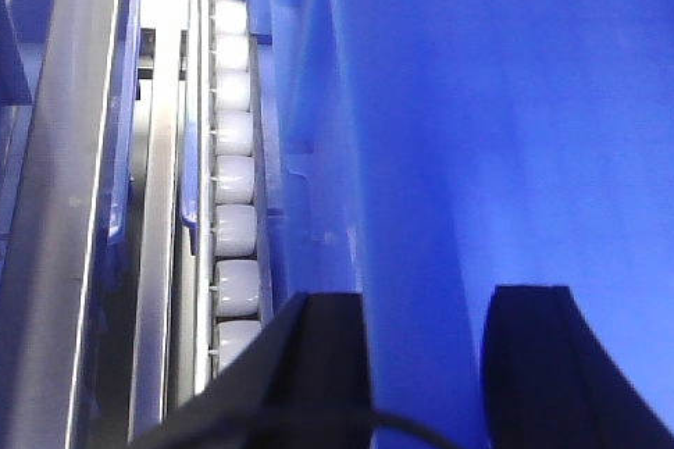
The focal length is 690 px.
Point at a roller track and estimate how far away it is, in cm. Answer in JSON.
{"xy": [234, 221], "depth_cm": 40.7}
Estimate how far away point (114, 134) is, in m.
0.402
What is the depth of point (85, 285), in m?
0.342
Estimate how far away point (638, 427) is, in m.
0.075
